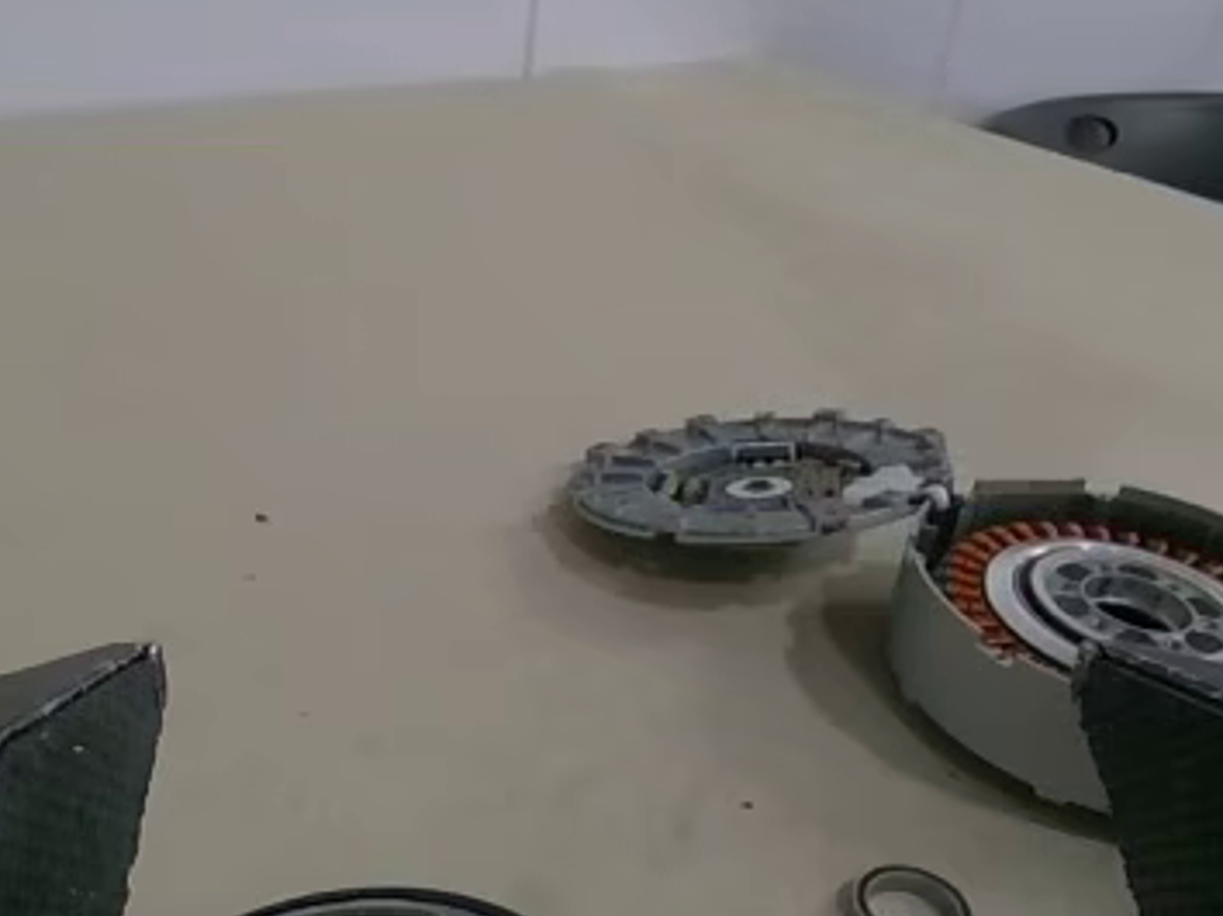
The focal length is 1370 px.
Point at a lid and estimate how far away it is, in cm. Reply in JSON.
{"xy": [754, 482], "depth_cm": 31.8}
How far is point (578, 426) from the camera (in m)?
0.370
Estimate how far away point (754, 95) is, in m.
0.787
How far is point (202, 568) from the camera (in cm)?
29.5
